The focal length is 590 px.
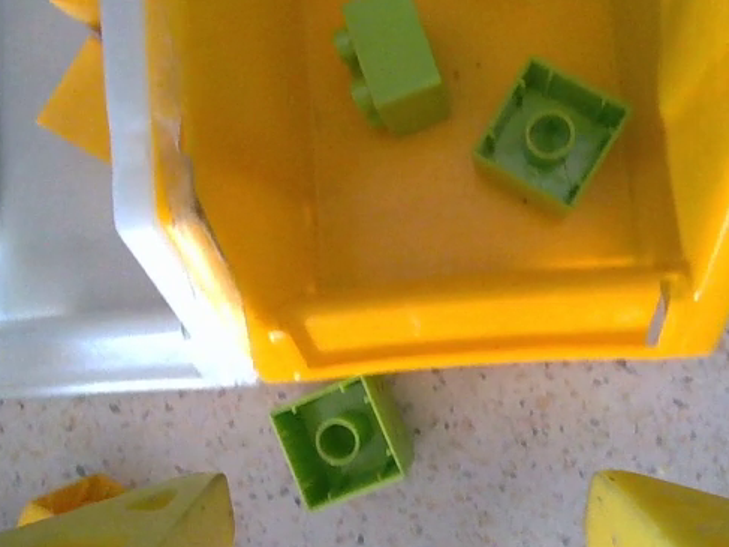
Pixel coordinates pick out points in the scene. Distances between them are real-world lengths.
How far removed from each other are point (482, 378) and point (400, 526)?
0.180ft

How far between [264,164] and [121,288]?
0.289 feet

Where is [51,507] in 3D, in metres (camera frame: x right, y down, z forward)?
(-0.096, 0.072, 0.183)

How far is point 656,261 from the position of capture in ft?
0.490

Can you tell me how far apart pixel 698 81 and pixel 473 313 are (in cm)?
7.0

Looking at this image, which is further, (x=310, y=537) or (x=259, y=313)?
(x=310, y=537)

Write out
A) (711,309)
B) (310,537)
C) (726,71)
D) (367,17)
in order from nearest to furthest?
(726,71) < (711,309) < (367,17) < (310,537)

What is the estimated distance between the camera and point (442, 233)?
0.185 m

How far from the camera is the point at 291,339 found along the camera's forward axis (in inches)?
5.90

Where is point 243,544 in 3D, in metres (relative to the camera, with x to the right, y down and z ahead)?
(-0.041, 0.092, 0.198)

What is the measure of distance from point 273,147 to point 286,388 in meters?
0.081

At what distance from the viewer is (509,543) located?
0.178m

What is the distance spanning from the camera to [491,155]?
171 mm

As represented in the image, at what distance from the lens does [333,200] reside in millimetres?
192

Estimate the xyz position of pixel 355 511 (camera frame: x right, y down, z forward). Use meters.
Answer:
(-0.003, 0.078, 0.190)

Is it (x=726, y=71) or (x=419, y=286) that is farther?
(x=419, y=286)

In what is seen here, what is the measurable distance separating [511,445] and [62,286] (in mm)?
166

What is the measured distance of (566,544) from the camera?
0.174 m

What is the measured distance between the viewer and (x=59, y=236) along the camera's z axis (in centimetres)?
21.7

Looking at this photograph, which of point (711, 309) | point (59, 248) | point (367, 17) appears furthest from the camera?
point (59, 248)

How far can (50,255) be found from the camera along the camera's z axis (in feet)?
0.715

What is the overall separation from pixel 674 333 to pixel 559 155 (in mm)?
55

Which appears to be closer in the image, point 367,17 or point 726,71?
point 726,71
